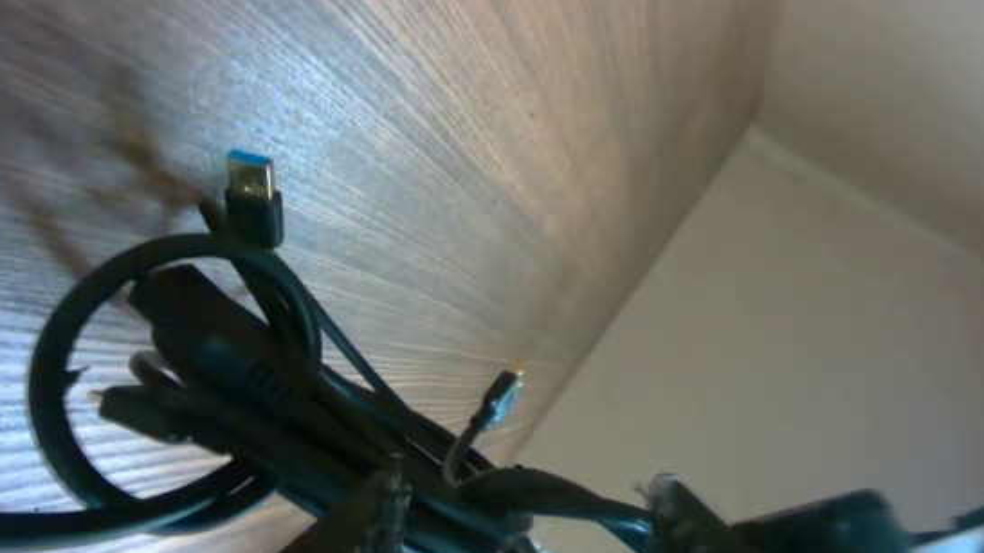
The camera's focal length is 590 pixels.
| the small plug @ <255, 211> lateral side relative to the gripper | left |
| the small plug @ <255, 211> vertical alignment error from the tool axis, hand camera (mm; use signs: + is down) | -18 |
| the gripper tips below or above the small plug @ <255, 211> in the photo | below |
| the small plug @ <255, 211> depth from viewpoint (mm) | 174 |
